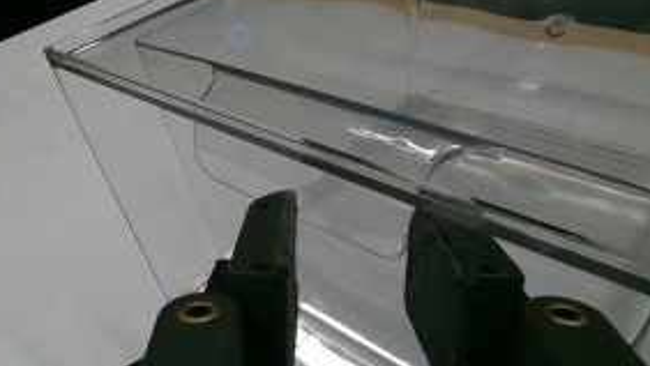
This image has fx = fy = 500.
Please compare the surface at <24, 270> and the surface at <67, 130> and say which is nearer to the camera. Answer: The surface at <24, 270>
Is the surface at <58, 130> farther from the camera than the surface at <148, 28>? Answer: Yes
Give an estimate of the distance between the surface at <148, 28> and the surface at <26, 136>. Measure in meters. Answer: 0.232m
Which has more distance from the camera: the surface at <26, 136> or the surface at <81, 293>? Answer: The surface at <26, 136>
If I'm looking through this camera, how far away is the surface at <63, 217> in meters? Answer: 0.261m
